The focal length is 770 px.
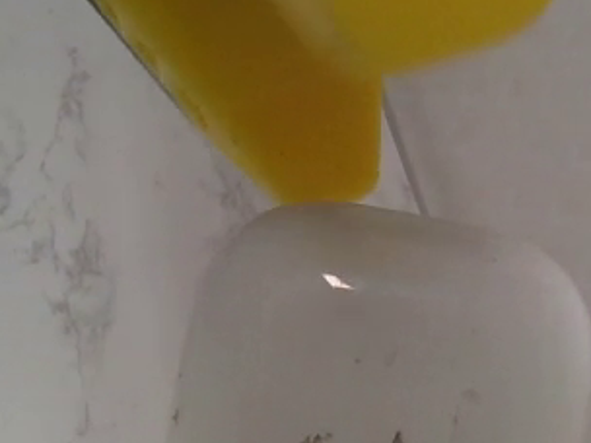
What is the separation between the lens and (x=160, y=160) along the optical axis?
0.53m

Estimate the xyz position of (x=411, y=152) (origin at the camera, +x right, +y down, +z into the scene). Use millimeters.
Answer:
(119, -70, 785)

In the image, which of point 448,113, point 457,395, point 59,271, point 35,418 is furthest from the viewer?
point 448,113

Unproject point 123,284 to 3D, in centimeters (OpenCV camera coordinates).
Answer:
(-9.9, 3.7, 44.8)

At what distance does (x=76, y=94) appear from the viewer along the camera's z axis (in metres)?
0.51

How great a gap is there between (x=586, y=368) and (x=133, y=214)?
425mm

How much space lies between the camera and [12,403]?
36.8 cm

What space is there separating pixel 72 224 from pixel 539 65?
438 millimetres

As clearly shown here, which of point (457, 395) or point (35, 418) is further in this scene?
point (35, 418)

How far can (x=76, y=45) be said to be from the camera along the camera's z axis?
1.758 feet

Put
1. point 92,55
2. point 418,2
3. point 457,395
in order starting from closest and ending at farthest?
point 418,2 < point 457,395 < point 92,55

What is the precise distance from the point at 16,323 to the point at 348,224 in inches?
13.67

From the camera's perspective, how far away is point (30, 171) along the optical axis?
17.78 inches

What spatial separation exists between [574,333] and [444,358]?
1.5 centimetres

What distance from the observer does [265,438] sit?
74 millimetres

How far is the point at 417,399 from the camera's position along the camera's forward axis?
74 millimetres

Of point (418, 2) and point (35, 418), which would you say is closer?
point (418, 2)

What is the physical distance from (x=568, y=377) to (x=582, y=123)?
1.983ft

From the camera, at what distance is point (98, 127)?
0.51 m

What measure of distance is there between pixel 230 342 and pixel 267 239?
1.2 cm

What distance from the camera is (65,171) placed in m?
0.47

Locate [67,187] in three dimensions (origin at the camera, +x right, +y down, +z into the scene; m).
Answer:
(-0.134, -0.019, 0.463)

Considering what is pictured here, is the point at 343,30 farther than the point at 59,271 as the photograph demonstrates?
No
